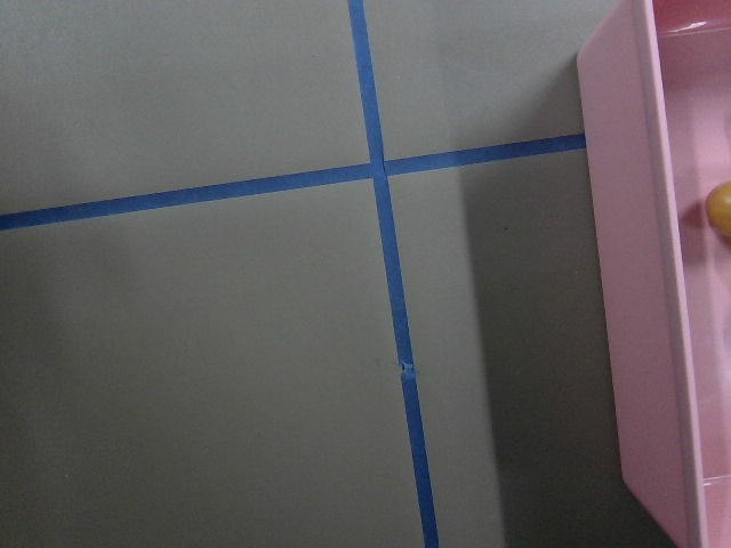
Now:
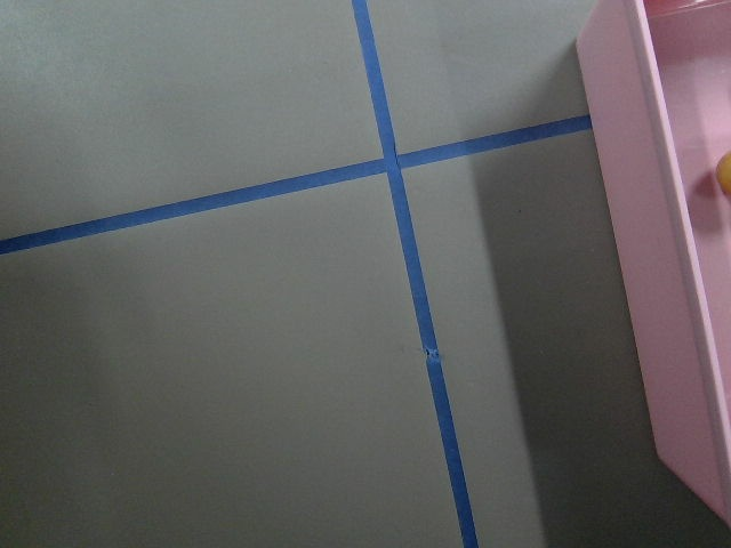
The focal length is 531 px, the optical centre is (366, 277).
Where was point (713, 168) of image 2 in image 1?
[703, 198]
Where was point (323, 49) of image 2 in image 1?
[313, 41]
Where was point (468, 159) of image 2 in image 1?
[458, 170]
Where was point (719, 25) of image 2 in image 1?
[720, 51]
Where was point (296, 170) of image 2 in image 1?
[277, 169]
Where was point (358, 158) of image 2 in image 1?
[343, 160]
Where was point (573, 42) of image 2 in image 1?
[574, 56]
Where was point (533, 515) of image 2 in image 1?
[497, 532]
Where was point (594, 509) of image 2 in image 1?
[557, 528]
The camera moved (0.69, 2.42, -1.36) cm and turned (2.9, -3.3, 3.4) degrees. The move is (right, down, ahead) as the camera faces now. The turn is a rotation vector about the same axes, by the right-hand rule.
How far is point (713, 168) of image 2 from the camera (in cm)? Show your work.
In image 1: (703, 198)
Lens distortion: small
Corrected for the turn = (703, 198) rotated by (-2.9, 3.3, -3.4) degrees = (740, 201)
Disparity in y = 201 - 168 = 33 px
Pixels from centre = 201 - 277 = -76 px
Depth = (focal length * move down - pixels from centre * move ahead) / disparity = (531 * 2.42 - (-76) * (-1.36)) / 33 = (1285.02 - 103.36) / 33 = 1181.66 / 33 = 35.8 cm
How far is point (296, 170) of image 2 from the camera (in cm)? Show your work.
In image 1: (277, 169)
Lens distortion: small
Corrected for the turn = (277, 169) rotated by (-2.9, 3.3, -3.4) degrees = (303, 202)
Disparity in y = 202 - 170 = 32 px
Pixels from centre = 202 - 277 = -75 px
Depth = (focal length * move down - pixels from centre * move ahead) / disparity = (531 * 2.42 - (-75) * (-1.36)) / 32 = (1285.02 - 102) / 32 = 1183.02 / 32 = 37.0 cm
